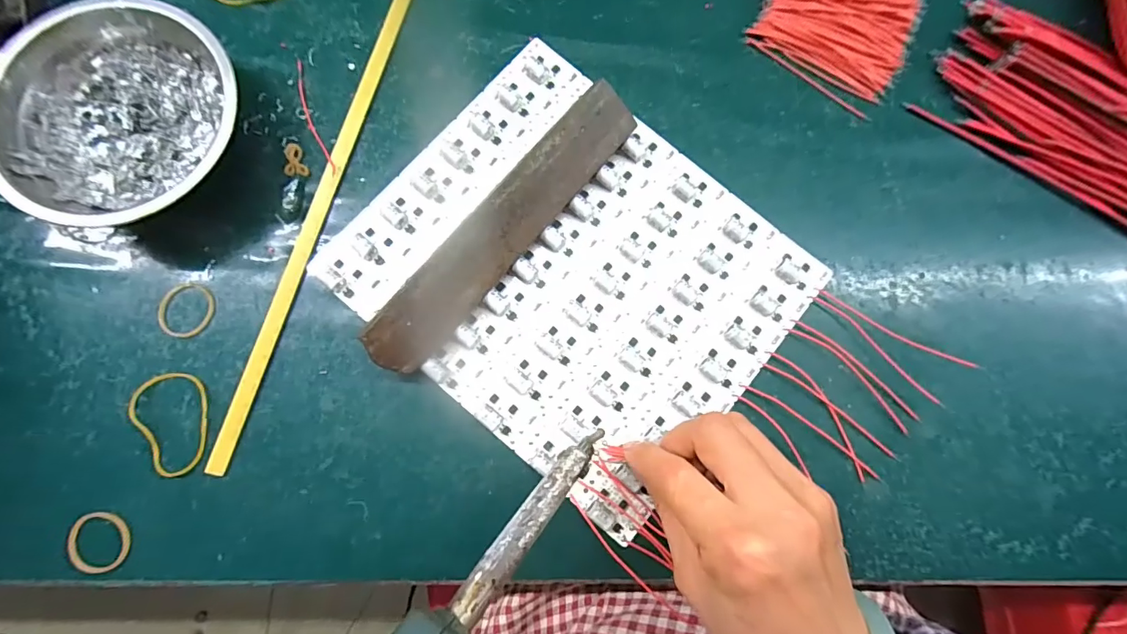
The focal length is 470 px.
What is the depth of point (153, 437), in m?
0.25
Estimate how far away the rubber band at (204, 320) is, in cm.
26.7
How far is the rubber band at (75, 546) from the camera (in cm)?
24.5
